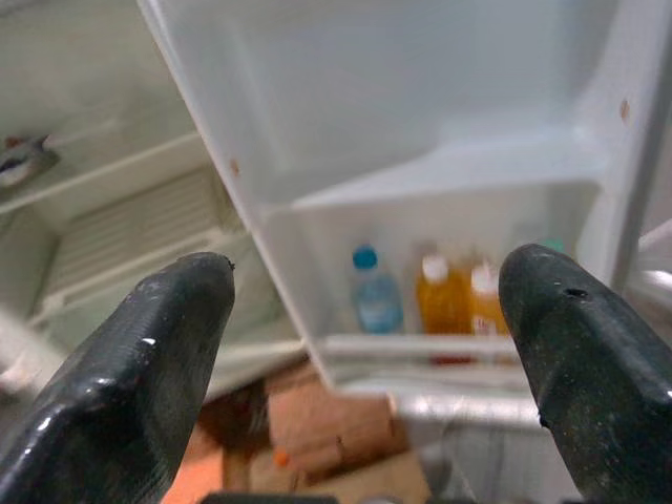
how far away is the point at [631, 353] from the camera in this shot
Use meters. 0.061 meters
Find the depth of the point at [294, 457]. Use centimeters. 75.9 centimeters
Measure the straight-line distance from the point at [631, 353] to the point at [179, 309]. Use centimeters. 7.0 centimeters
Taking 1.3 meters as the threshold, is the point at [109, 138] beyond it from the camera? no
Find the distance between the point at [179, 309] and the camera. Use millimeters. 72 millimeters
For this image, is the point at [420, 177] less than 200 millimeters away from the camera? no
